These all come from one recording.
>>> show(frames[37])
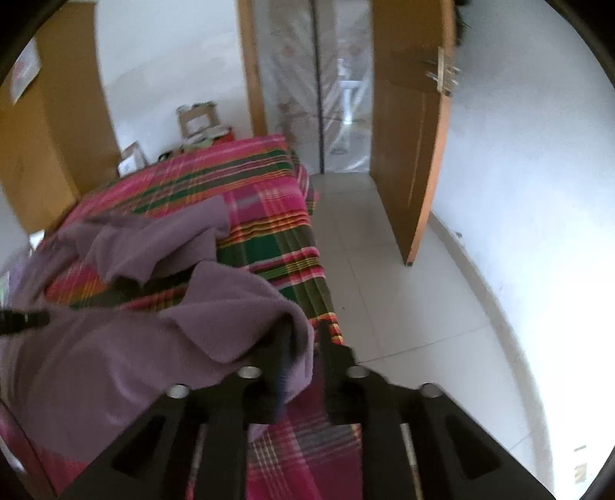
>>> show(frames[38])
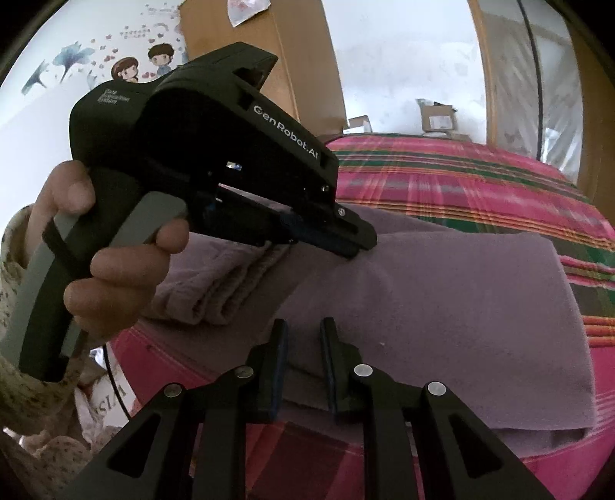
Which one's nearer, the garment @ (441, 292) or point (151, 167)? point (151, 167)
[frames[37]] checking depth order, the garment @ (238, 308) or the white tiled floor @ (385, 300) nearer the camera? garment
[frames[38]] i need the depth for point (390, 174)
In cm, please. 32.1
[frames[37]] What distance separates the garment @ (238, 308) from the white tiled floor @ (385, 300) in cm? 96.3
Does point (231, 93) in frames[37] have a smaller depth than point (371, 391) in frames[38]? No
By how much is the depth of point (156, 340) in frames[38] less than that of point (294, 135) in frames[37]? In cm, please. 143.1
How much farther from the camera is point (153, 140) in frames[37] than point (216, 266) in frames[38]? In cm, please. 99.7
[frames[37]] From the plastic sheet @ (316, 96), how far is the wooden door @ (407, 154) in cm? 88.5
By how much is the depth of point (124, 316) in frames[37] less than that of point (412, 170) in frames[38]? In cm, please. 15.0
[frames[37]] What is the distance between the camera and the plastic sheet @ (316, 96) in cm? 137.9
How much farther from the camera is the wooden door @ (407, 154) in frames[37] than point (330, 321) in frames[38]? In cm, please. 86.2
